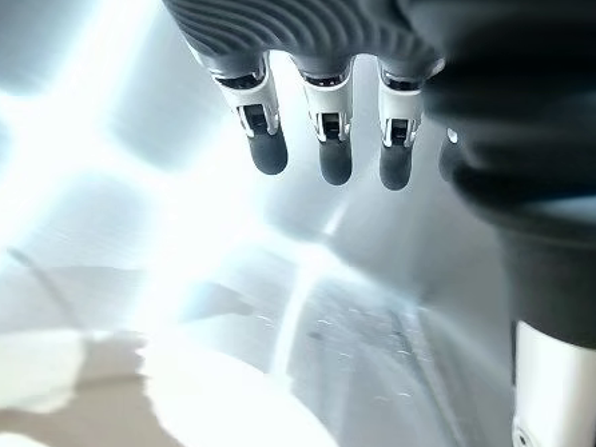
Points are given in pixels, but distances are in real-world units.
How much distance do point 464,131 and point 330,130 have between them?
12.1cm

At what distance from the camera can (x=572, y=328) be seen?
0.191 ft

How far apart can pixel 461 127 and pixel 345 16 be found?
0.105ft

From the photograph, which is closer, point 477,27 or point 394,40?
point 477,27

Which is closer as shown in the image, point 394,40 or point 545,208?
point 545,208

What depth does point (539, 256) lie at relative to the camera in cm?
5.9

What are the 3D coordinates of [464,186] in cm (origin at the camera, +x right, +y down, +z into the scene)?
(2.7, -0.6, 6.5)

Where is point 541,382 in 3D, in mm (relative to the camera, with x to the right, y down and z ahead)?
(42, 28, 65)

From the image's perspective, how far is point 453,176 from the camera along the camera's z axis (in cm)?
6.9

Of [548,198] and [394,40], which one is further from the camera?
[394,40]

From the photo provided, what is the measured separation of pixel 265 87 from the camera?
0.483 ft

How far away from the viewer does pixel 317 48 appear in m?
0.088

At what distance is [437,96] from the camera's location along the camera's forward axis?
0.061 meters

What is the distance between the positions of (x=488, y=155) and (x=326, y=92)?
0.353 ft

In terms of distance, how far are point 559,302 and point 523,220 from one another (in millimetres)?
15

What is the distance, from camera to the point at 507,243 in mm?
65

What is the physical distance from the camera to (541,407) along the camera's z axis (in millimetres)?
66

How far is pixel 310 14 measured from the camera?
80 millimetres

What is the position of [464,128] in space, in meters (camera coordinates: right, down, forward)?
(0.024, -0.014, 0.060)
